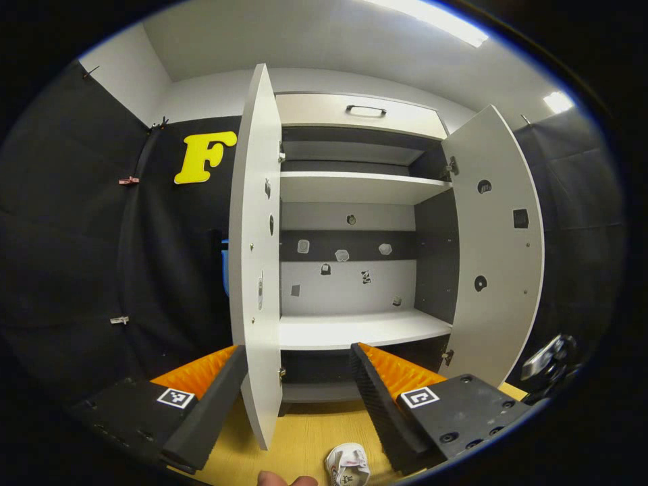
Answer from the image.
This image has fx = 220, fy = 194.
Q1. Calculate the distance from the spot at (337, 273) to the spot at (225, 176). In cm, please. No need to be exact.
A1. Straight line: 69 centimeters.

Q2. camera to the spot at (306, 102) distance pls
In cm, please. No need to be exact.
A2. Its depth is about 50 centimeters.

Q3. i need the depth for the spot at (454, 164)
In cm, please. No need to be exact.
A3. Roughly 49 centimeters from the viewpoint.

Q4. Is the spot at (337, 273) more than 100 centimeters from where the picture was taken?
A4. nope

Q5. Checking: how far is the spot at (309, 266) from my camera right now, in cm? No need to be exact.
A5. 72 centimeters.

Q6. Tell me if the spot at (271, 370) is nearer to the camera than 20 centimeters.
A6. nope

